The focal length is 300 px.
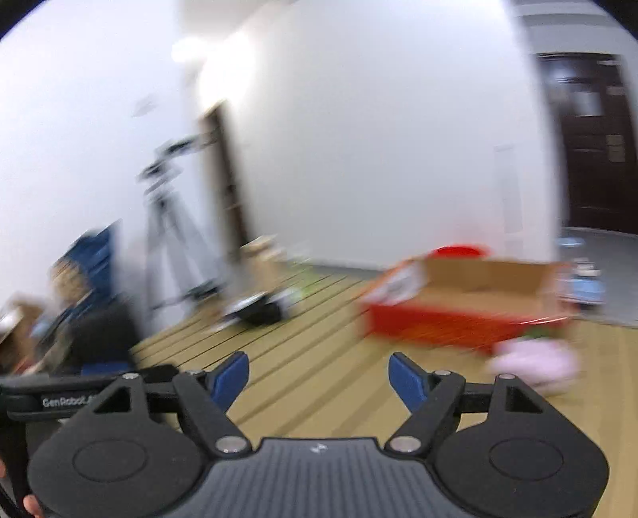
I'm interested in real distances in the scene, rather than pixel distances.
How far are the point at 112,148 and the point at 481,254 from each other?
1928 millimetres

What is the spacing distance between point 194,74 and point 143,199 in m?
3.124

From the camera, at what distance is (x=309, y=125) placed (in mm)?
2020

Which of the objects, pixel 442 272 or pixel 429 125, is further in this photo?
pixel 429 125

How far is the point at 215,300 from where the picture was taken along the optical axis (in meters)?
0.656

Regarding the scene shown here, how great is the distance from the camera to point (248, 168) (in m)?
2.821

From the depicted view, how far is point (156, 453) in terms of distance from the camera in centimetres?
4.7

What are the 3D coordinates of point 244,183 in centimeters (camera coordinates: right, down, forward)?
(-80.3, -109.9, 296.7)

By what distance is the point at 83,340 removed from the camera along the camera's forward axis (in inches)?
29.17

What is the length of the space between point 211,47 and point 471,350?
3.808m

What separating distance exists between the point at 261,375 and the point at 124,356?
72.7cm

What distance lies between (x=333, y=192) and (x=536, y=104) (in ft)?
4.980

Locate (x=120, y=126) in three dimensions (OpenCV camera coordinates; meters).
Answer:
(-0.927, -0.746, 0.995)

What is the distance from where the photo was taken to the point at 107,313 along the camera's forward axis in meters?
0.826

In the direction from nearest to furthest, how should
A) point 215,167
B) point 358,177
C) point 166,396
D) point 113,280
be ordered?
point 166,396
point 113,280
point 358,177
point 215,167

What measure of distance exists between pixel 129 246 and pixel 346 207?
1463 millimetres

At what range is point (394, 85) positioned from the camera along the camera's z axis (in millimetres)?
1422

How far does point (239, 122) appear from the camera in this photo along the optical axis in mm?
2647

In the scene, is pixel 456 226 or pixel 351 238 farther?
pixel 351 238

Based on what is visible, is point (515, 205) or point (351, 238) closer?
point (515, 205)

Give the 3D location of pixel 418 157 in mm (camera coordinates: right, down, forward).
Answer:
(565, -743, 1524)

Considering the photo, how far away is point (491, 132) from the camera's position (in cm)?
116.6

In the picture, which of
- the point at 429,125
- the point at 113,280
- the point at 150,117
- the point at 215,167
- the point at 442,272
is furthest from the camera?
the point at 215,167
